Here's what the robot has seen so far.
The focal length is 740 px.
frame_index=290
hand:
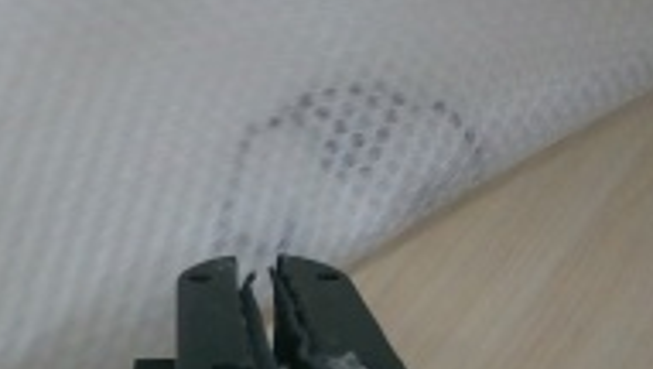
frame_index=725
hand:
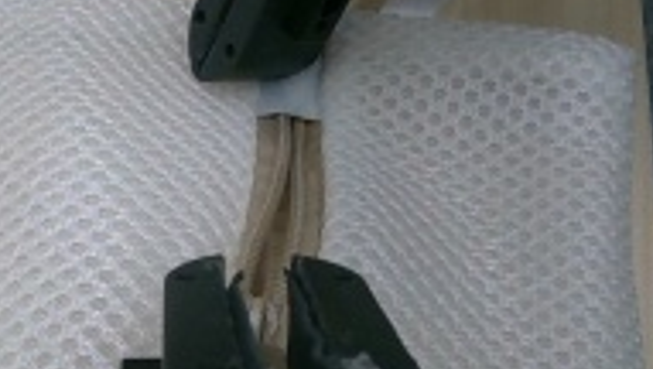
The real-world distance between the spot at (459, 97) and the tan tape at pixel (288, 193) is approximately 1.6 inches.
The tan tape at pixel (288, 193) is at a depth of 6.0 inches.
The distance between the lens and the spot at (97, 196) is 5.7 inches.
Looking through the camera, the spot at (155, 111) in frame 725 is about 6.3 inches away.
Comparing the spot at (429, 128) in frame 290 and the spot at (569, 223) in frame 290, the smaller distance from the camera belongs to the spot at (429, 128) in frame 290.
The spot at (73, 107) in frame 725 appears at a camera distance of 6.2 inches.
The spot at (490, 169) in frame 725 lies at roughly 6.3 inches from the camera.
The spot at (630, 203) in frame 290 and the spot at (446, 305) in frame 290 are 2.0 inches apart.
